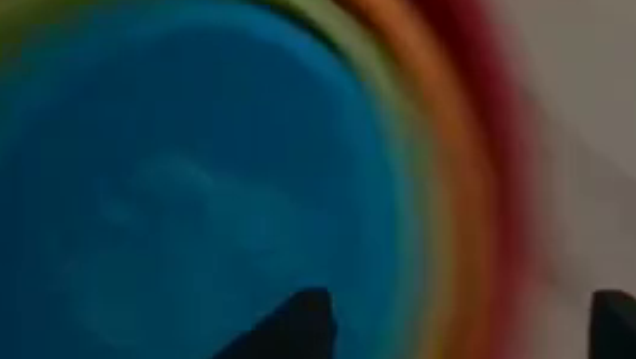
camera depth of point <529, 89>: 28.4 centimeters
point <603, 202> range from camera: 26.3 centimeters
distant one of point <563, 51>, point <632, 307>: Point <563, 51>
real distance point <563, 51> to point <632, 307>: 20.6 centimeters
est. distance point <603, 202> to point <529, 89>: 5.1 centimeters
